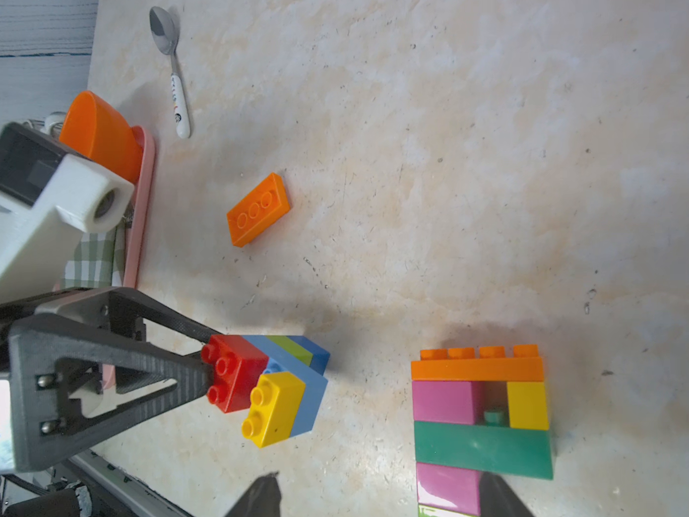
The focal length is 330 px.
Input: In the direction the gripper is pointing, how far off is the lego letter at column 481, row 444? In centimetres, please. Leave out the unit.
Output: 4.4
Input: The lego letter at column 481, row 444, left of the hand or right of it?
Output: right
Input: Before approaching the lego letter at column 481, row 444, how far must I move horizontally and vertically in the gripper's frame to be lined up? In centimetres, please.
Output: right by 4.5 / down by 3.6
